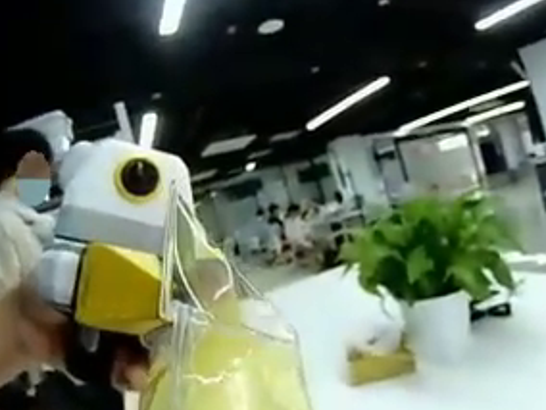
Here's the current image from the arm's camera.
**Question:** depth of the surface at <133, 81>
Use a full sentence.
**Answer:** From where the picture was taken, the surface at <133, 81> is about 357 cm away.

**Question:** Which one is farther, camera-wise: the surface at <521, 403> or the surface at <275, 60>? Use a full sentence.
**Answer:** Given the surface at <521, 403> and the surface at <275, 60>, the farther one from the lens is the surface at <275, 60>.

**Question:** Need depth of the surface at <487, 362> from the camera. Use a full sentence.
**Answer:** From the viewpoint of this photo, the surface at <487, 362> is 64 cm away.

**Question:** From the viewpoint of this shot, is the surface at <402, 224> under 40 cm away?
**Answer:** no

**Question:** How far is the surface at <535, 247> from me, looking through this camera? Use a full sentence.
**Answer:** The estimated depth of the surface at <535, 247> from the camera is 423 cm.

